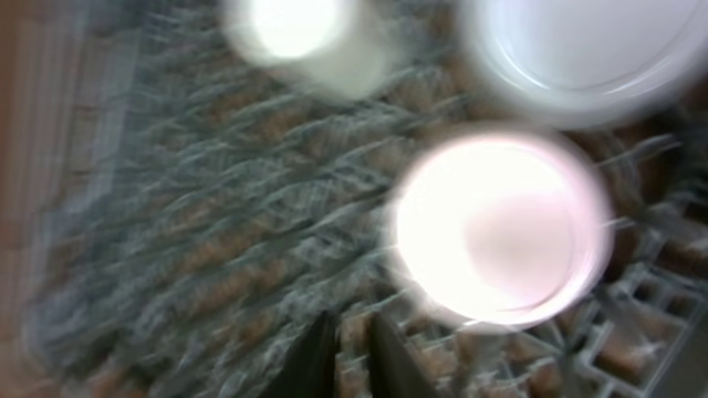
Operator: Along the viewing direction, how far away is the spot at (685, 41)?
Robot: It's about 13.8 cm away.
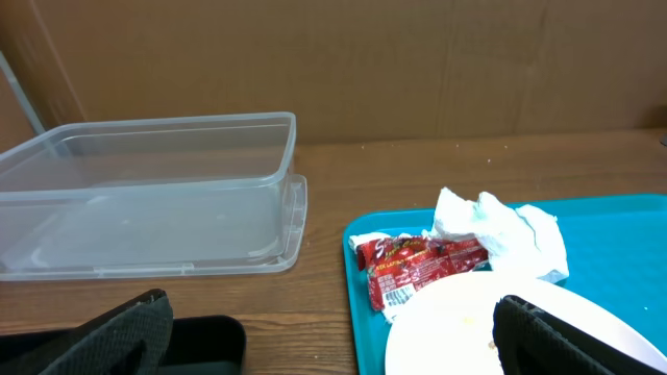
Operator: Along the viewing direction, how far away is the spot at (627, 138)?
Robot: It's about 58.4 cm away.
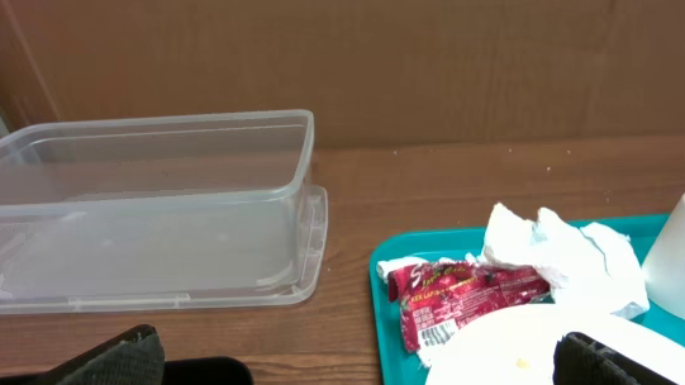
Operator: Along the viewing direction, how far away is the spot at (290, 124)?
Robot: It's about 43.3 cm away.
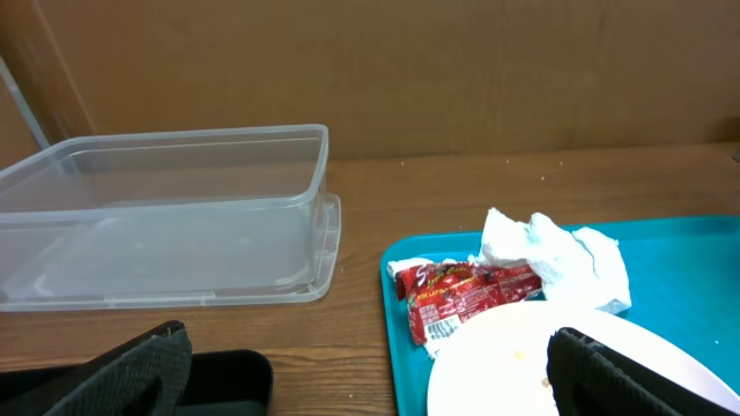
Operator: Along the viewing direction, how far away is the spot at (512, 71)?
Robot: It's about 55.2 cm away.
